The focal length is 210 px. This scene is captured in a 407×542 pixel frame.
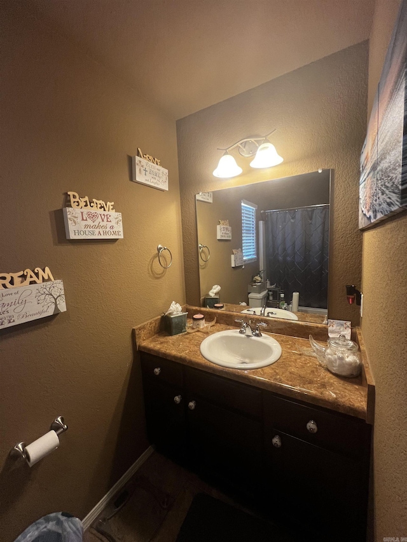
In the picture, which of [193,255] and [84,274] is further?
[193,255]

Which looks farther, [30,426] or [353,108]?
[353,108]

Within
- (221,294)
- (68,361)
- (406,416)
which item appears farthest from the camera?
(221,294)

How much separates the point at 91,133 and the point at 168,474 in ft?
7.00

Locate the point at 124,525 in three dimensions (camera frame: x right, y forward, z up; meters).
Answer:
(-0.43, 1.12, -1.39)

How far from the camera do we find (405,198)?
40cm

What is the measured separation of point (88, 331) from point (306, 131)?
170 cm

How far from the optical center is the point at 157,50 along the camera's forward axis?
1.06m

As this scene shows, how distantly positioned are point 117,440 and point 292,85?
2414mm

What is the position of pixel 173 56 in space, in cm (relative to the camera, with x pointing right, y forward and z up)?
(-16, 110, 115)

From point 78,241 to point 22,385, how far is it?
67 centimetres

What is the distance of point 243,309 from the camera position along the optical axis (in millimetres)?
1600

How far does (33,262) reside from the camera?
88 centimetres

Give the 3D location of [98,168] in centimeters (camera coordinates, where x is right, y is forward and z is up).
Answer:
(-57, 112, 56)

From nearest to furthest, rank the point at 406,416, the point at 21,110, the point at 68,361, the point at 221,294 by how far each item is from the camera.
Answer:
1. the point at 406,416
2. the point at 21,110
3. the point at 68,361
4. the point at 221,294

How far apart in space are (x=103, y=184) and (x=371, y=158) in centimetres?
123

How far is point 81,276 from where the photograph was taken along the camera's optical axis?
1.06 meters

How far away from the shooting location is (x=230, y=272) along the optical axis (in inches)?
65.5

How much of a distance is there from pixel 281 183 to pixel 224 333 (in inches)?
42.0

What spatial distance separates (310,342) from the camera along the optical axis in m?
1.12

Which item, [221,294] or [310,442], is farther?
[221,294]

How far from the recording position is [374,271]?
2.57ft

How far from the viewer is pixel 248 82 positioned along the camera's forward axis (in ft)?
4.27
